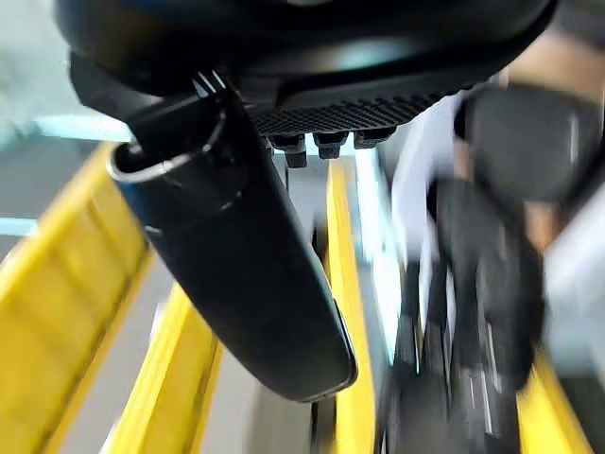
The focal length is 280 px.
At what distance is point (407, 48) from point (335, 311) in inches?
2.80

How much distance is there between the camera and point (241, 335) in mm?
80

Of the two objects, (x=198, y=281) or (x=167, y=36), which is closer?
(x=167, y=36)

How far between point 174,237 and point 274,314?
33 mm

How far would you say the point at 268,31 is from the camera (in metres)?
0.047

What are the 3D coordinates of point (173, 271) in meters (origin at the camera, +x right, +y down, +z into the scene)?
(-0.030, 0.009, 0.068)

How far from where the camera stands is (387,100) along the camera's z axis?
0.208 feet

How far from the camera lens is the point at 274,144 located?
0.121 meters

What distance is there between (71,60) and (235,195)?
0.035m

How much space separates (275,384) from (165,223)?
0.221 ft

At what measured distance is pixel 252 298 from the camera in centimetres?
7.2

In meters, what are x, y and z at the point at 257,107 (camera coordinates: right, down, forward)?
(-0.010, -0.030, 0.067)

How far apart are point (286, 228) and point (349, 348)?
0.059m

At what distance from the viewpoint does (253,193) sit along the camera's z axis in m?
0.061

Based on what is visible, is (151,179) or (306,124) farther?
(306,124)

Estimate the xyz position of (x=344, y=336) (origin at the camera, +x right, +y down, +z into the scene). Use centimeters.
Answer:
(1.5, 3.5, 9.9)

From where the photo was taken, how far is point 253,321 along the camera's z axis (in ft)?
0.253

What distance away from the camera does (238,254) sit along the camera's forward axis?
0.065m

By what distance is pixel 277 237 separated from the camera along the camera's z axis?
0.220ft

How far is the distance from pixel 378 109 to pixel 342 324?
0.069m
